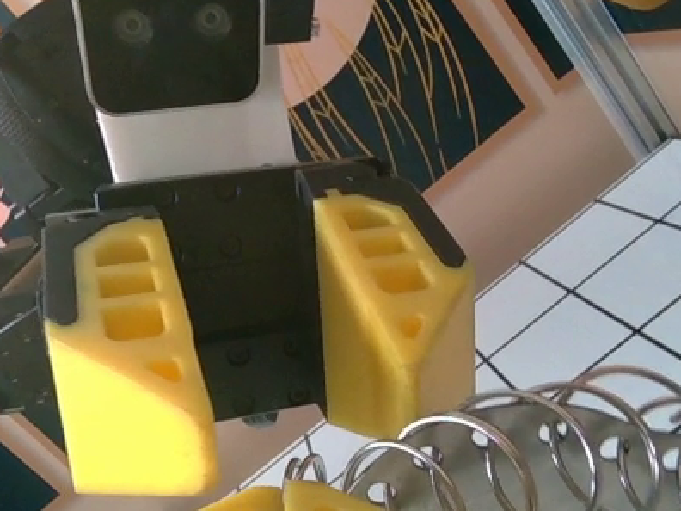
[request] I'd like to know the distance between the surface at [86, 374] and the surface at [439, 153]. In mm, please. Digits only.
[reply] 685
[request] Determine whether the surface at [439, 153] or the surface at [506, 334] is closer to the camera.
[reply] surface at [506, 334]
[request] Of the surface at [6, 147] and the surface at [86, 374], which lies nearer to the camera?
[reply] surface at [86, 374]
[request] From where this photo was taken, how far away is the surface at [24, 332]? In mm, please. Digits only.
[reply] 256
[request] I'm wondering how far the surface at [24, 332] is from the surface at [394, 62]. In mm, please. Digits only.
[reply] 560
